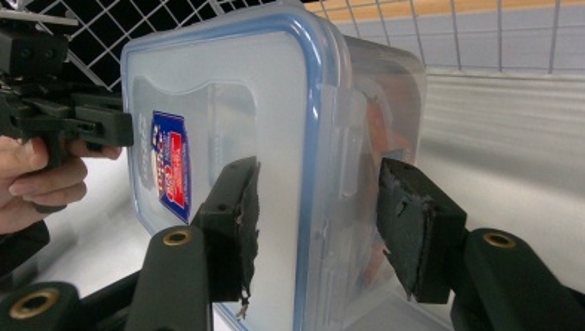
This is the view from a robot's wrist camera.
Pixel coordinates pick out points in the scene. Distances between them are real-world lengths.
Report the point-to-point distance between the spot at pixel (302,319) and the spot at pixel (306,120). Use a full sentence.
The distance separating the spot at pixel (302,319) and the spot at pixel (306,120) is roughly 55 millimetres.
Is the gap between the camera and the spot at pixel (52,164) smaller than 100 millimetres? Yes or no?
No
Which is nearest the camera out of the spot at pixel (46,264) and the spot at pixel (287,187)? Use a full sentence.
Looking at the spot at pixel (46,264) and the spot at pixel (287,187), what sits nearer the lens is the spot at pixel (287,187).
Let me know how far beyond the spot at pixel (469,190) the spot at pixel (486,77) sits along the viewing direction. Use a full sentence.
The depth gap between the spot at pixel (469,190) and the farther spot at pixel (486,77) is 46 millimetres.
